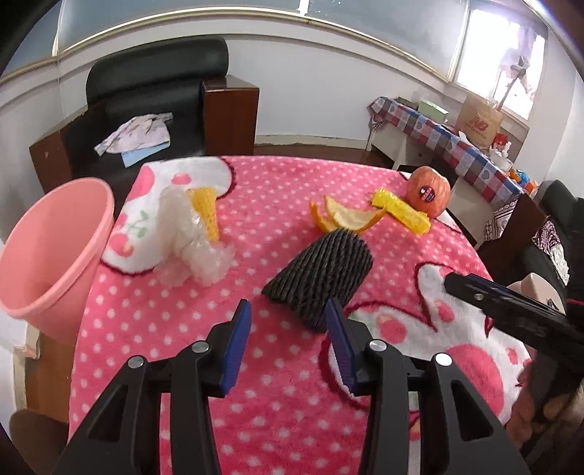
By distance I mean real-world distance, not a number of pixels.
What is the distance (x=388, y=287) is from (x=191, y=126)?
954mm

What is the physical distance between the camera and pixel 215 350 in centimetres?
7.7

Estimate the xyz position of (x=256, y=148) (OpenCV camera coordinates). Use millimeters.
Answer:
(-238, -699, 1458)

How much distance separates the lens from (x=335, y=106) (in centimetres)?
142.7

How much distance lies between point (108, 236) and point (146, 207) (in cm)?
6.6

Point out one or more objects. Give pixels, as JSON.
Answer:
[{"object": "black foam net", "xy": [321, 272]}, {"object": "pink bin", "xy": [55, 252]}]

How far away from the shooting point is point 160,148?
0.626m

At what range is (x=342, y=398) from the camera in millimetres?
138

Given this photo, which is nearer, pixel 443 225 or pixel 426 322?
pixel 426 322

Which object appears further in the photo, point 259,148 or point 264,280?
point 259,148

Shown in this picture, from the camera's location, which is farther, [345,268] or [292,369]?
[345,268]

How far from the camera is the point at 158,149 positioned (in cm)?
62.1

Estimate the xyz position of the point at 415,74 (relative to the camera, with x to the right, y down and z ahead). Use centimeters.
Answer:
(103.6, -144.7, 123.8)

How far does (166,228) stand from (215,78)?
1069 mm

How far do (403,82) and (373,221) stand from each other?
76.58 inches

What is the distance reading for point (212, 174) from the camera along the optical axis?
0.294 meters

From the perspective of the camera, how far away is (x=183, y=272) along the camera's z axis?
0.183m

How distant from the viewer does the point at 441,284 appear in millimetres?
229
